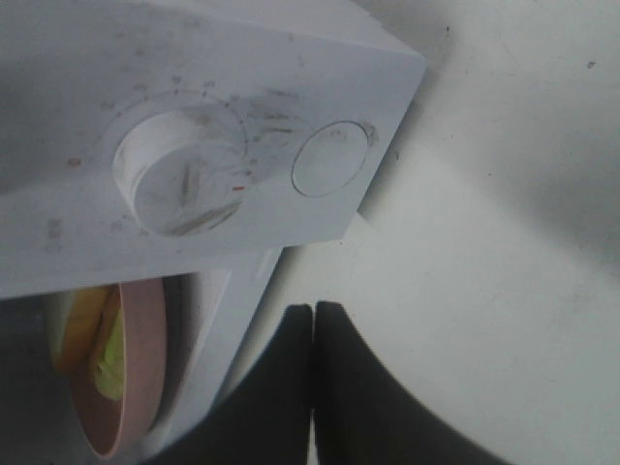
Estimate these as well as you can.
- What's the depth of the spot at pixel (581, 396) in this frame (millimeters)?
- about 165 mm
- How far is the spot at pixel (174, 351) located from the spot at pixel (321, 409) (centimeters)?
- about 23.9 cm
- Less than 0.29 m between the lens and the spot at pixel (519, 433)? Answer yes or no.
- yes
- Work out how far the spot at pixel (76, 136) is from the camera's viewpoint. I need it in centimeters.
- about 13.1 cm
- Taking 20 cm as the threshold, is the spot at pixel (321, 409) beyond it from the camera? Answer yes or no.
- no
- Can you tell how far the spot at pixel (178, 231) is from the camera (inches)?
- about 5.9 in
